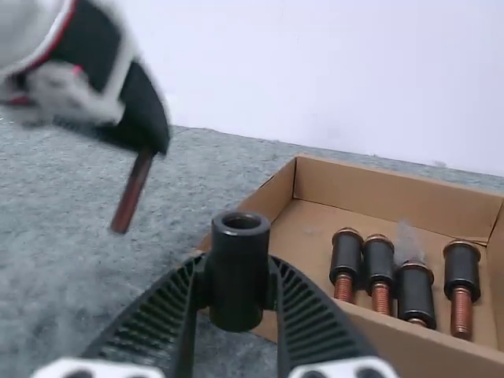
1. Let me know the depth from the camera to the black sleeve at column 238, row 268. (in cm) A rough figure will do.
about 11 cm
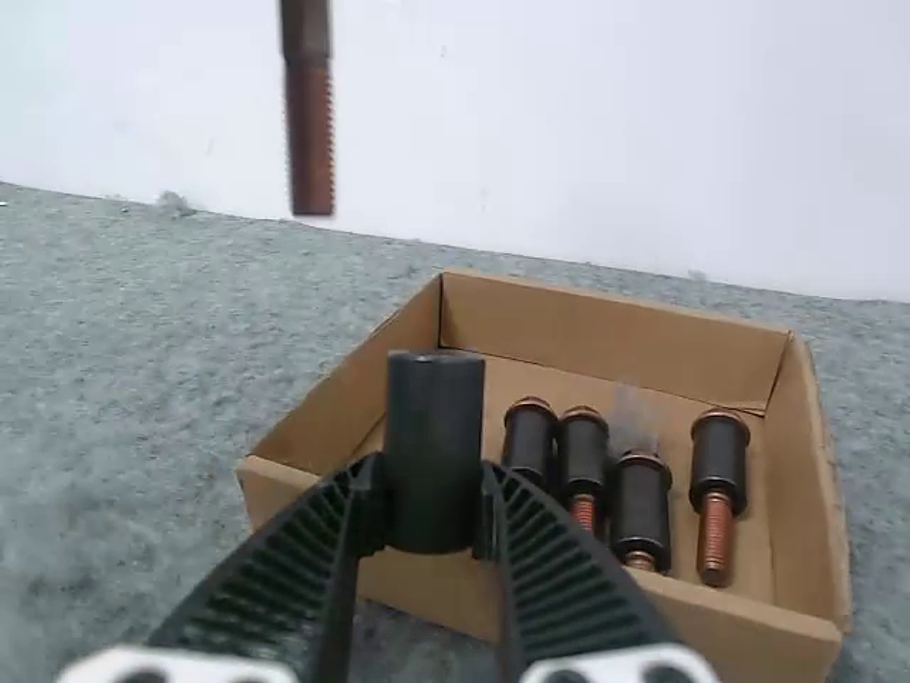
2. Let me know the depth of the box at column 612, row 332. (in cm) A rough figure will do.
about 28 cm
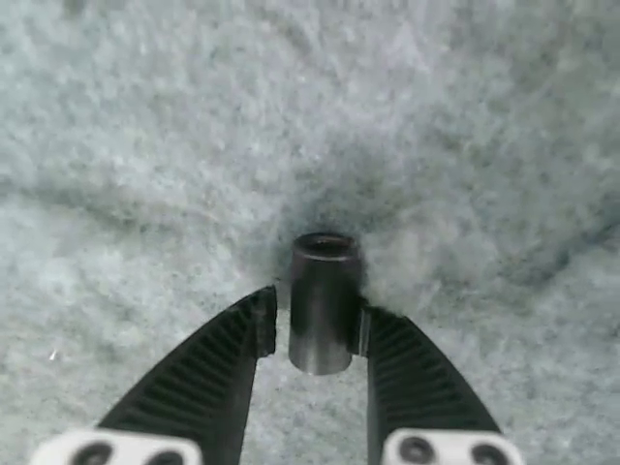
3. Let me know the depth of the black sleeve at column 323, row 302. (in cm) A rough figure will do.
about 11 cm
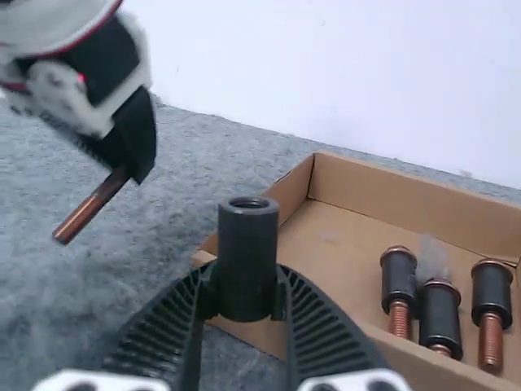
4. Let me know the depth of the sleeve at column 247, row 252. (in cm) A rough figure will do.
about 11 cm
